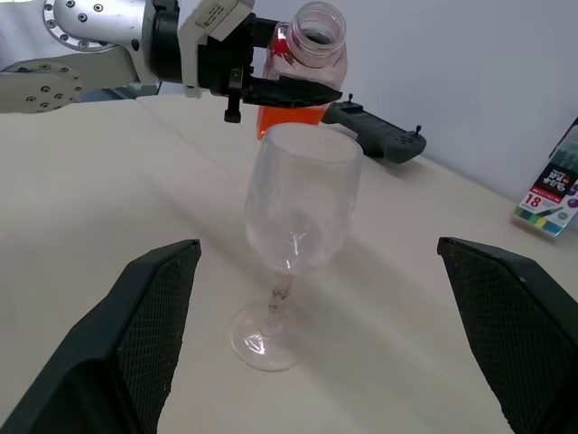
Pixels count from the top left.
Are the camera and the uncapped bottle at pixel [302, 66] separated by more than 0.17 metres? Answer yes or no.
yes
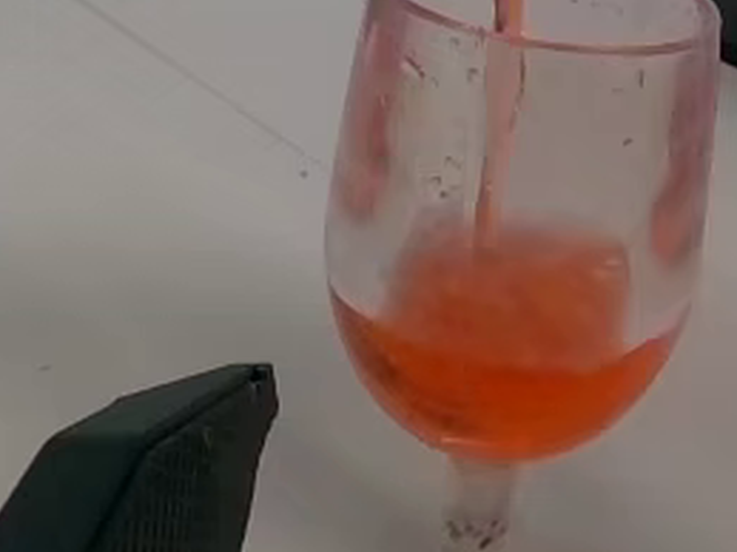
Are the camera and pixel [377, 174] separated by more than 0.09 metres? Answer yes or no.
yes
